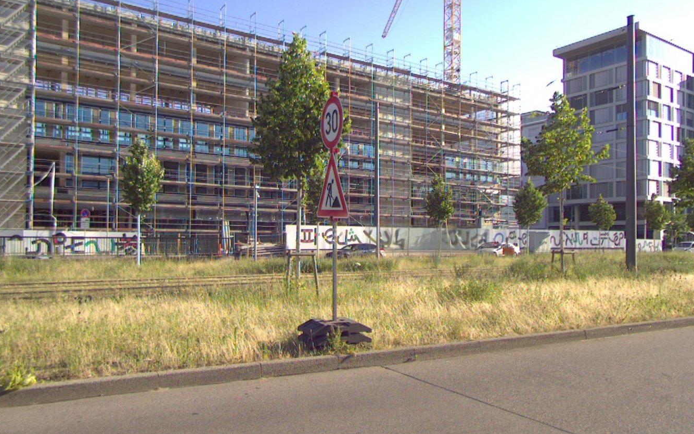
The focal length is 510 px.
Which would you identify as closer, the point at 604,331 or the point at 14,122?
the point at 604,331

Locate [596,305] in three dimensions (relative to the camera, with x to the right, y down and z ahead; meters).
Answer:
(4.36, 1.50, 9.30)

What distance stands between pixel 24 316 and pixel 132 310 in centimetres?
172

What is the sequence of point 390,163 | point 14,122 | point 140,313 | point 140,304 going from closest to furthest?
1. point 140,313
2. point 140,304
3. point 14,122
4. point 390,163

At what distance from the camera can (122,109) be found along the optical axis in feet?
144

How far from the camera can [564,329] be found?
290 inches

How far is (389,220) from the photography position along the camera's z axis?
2371 inches

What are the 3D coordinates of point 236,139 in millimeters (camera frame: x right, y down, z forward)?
(-10290, -6943, 46952)

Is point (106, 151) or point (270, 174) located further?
point (106, 151)

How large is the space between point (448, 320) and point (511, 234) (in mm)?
55389

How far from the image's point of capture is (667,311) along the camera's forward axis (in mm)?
9189

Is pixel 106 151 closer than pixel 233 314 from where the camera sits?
No

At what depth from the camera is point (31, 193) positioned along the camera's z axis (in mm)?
38266

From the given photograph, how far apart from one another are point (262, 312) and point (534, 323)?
4.01 meters

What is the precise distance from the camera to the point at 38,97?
39.0 metres

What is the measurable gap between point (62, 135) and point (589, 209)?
45.5 metres

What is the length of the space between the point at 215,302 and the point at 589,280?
31.0 ft

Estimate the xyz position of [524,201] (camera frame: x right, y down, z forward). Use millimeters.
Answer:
(13756, -1182, 41251)

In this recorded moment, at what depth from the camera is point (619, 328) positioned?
8017 millimetres

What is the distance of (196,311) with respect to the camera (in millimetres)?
8008

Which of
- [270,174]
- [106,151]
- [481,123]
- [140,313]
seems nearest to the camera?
[140,313]

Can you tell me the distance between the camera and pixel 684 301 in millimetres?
10565

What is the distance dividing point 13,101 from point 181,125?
12709 mm
